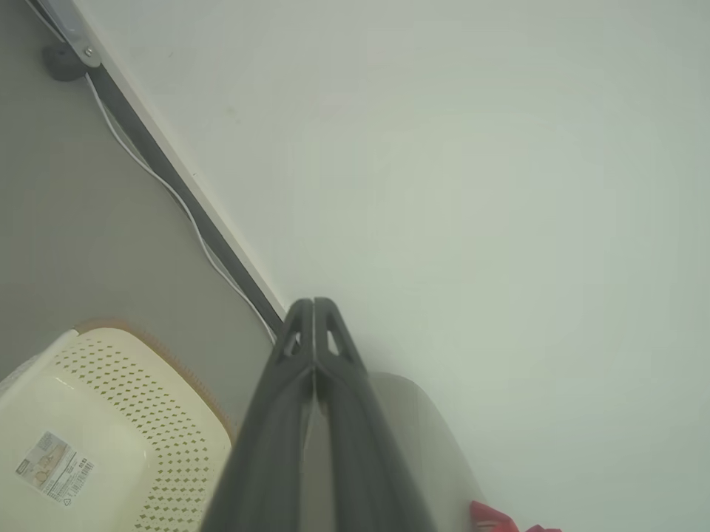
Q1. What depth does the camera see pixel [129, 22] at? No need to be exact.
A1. I'd estimate 57 centimeters.

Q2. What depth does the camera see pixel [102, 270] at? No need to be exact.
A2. I'd estimate 53 centimeters.

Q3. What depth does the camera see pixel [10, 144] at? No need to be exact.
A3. I'd estimate 46 centimeters.

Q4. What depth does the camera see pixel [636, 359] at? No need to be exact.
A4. I'd estimate 81 centimeters.

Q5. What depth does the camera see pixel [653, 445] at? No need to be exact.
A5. I'd estimate 95 centimeters.

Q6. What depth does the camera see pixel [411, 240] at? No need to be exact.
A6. I'd estimate 73 centimeters.

